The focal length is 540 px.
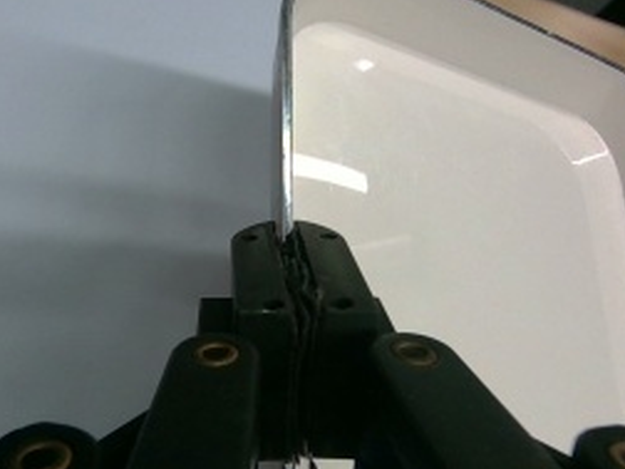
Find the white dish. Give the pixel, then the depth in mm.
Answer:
[502, 202], 233 mm

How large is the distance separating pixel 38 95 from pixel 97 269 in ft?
0.234

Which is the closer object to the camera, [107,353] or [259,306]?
[259,306]

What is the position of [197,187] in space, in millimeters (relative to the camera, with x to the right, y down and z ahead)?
(-45, -18, 205)

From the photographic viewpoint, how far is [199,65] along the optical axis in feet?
0.764

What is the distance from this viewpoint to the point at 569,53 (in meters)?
0.245

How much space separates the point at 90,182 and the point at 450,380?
153mm

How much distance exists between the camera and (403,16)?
0.217 metres

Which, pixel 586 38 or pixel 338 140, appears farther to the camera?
pixel 586 38

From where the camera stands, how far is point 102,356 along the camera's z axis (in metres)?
0.160

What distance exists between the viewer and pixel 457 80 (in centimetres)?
24.3

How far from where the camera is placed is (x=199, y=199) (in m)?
0.204

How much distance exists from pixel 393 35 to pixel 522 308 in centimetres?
11.8

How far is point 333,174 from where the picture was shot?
0.634ft

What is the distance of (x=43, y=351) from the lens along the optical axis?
15.2cm

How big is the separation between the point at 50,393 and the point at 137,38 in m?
0.150

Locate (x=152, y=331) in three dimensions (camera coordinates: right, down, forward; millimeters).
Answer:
(-53, 32, 172)

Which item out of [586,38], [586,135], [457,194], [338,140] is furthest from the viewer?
[586,38]
